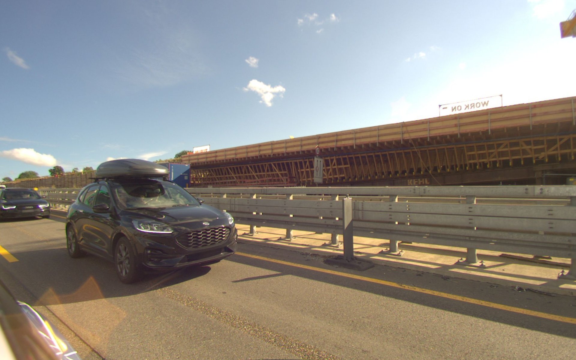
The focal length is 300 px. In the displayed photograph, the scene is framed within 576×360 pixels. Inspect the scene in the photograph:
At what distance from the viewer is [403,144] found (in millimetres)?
23449

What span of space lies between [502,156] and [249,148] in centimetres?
2183

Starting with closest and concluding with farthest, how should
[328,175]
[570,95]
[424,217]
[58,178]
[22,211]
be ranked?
1. [424,217]
2. [22,211]
3. [570,95]
4. [328,175]
5. [58,178]

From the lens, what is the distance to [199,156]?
123 feet

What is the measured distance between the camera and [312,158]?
28.1 m

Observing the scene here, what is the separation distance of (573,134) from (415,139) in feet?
27.5

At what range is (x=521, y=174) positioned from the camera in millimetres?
19341

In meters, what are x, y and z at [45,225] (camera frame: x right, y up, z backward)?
(-9.75, -1.84, -12.24)

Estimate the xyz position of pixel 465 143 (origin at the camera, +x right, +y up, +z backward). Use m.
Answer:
(12.28, 2.36, -20.25)

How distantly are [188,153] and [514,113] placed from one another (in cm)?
3597

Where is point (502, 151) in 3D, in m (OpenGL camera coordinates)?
(15.87, 1.92, -21.68)

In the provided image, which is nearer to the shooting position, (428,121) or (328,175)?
(428,121)

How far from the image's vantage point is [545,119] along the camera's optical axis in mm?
16490

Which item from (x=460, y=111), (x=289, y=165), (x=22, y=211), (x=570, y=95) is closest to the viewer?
(x=22, y=211)

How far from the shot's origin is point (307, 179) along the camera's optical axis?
29609 millimetres

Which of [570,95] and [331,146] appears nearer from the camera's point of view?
[570,95]

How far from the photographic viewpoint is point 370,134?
23.1m

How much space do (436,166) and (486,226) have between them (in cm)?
2195

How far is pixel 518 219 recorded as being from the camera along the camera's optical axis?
14.8ft

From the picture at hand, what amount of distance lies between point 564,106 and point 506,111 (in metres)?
2.49

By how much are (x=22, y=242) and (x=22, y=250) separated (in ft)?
4.88

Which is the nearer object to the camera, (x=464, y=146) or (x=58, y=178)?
(x=464, y=146)

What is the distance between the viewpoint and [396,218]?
567 centimetres
